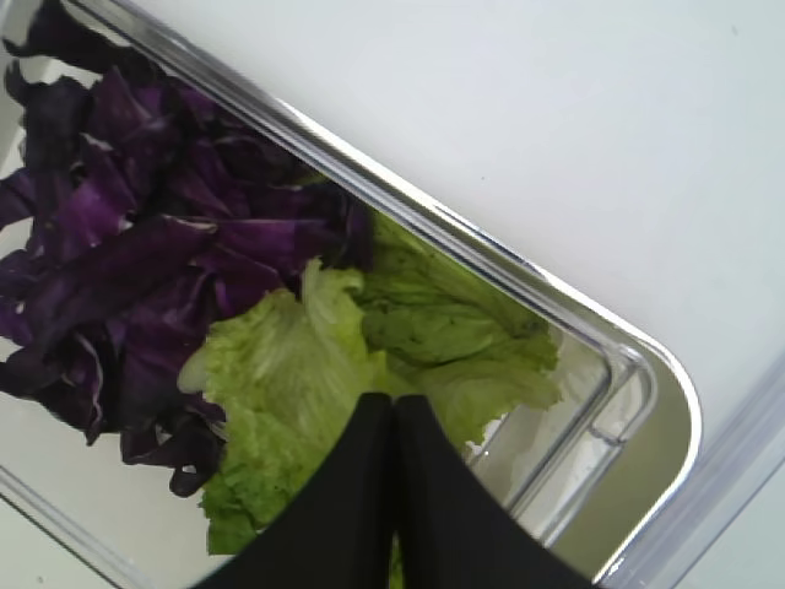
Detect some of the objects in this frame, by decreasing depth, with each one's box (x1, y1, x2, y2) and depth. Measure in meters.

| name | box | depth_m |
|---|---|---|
| clear plastic container | [0, 0, 700, 588] | 0.230 |
| green lettuce leaf | [357, 215, 559, 448] | 0.174 |
| green lettuce leaf | [202, 261, 388, 553] | 0.171 |

